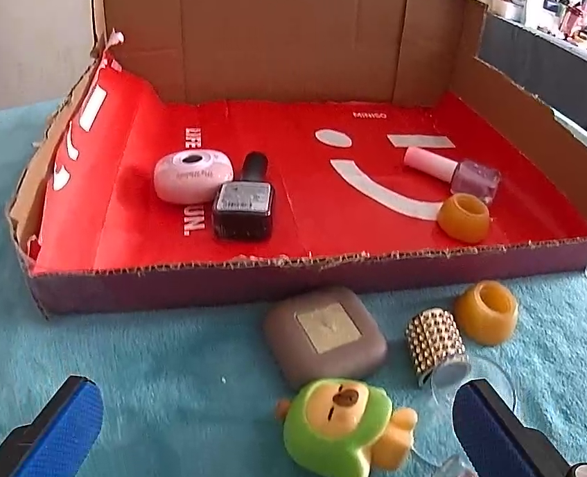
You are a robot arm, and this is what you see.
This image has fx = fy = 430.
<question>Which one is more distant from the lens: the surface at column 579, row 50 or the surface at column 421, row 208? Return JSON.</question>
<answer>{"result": "surface at column 579, row 50"}</answer>
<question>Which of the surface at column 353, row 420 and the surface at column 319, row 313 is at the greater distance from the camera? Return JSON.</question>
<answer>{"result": "surface at column 319, row 313"}</answer>
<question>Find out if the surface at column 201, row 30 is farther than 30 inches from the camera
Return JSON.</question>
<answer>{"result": false}</answer>
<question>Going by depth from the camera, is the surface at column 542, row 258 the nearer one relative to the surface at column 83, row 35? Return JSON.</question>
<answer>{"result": true}</answer>
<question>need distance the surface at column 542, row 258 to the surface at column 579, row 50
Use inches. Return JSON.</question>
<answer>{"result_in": 58}</answer>
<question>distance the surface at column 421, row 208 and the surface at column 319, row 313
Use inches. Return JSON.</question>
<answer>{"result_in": 6}</answer>
